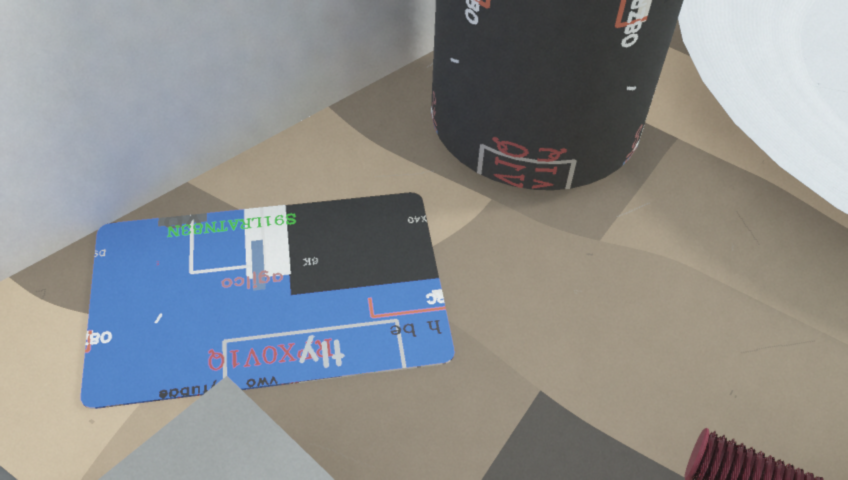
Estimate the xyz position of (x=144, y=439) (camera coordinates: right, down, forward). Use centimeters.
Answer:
(-6.2, 4.4, 18.6)

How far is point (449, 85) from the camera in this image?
0.218 m

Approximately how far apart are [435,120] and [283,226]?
0.052 meters

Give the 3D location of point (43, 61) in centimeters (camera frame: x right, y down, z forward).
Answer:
(-8.1, -3.8, 18.1)

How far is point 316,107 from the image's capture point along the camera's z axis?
0.250 meters

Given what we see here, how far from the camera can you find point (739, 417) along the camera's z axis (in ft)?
0.633

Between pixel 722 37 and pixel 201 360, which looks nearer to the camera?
pixel 201 360

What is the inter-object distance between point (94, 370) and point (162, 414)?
2.0cm

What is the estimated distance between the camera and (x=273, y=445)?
0.153 meters

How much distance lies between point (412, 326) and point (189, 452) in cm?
6.8

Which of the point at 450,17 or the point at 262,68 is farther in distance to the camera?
the point at 262,68

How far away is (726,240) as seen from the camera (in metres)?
0.225

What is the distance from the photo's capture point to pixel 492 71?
7.91 inches

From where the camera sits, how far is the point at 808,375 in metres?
0.200

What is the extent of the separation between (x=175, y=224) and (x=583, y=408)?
0.114 metres

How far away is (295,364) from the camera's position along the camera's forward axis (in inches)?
7.78

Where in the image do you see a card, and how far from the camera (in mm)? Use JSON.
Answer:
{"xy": [262, 299], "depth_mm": 209}

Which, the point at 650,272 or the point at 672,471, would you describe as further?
the point at 650,272
